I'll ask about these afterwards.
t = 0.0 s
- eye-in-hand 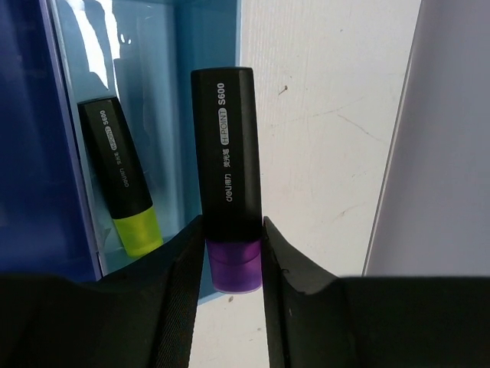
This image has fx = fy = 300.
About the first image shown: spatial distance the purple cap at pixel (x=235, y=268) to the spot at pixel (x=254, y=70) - 15 cm.
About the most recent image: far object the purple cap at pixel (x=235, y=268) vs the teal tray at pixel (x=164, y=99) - The teal tray.
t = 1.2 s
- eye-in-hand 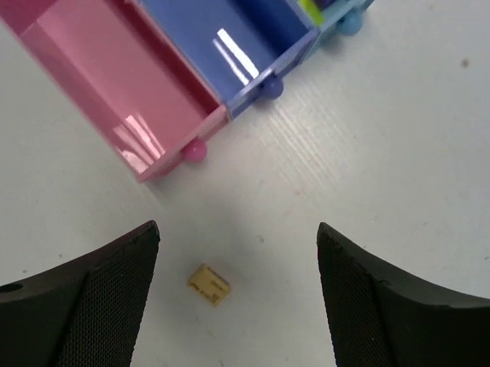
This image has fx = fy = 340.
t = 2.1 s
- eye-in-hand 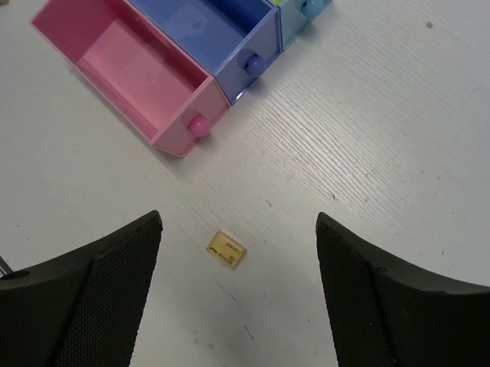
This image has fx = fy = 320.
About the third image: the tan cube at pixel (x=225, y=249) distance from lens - 30 cm.
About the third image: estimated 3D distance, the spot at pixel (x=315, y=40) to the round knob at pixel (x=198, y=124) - 15 cm.
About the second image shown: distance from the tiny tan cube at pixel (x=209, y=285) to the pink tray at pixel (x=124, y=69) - 20 cm.
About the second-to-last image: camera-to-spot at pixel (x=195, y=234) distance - 29 cm.
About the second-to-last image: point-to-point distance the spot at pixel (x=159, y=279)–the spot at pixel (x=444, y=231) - 26 cm.
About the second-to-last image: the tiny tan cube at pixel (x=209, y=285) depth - 28 cm.
